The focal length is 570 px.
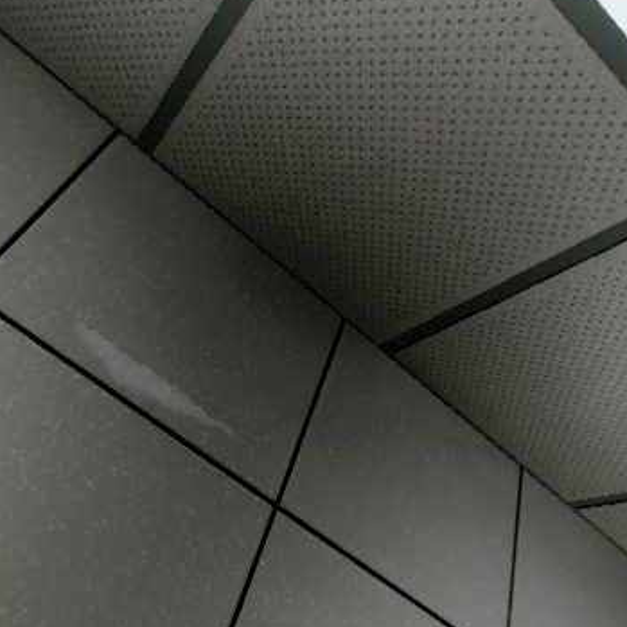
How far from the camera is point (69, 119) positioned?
5.14 ft

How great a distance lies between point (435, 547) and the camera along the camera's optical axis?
178 cm

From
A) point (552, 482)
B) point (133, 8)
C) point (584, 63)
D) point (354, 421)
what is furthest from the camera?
point (552, 482)

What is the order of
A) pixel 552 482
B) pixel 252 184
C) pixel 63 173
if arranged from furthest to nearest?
pixel 552 482 > pixel 252 184 > pixel 63 173

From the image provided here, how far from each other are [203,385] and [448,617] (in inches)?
39.3

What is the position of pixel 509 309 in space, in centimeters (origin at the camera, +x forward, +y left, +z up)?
(171, -54, 0)

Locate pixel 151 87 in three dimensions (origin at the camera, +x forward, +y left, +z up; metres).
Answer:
(1.52, 0.44, 0.60)

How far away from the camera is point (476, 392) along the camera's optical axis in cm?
199

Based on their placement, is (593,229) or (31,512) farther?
(593,229)

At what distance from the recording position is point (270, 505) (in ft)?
4.81

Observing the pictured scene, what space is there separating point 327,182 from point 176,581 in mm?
1065

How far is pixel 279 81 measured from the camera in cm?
142

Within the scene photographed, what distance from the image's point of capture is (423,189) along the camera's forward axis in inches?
59.8

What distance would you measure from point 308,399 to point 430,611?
27.5 inches

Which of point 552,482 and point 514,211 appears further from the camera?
point 552,482

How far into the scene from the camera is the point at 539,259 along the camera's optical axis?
1.57 meters

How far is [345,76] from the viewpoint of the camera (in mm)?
1369

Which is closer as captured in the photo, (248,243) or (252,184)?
(252,184)

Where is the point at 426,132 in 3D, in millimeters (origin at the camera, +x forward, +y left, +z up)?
(1411, -251, 418)

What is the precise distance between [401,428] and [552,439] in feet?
1.77

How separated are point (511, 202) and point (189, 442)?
980 mm

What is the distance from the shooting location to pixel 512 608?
189 centimetres

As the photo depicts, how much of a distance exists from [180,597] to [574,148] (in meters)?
1.31
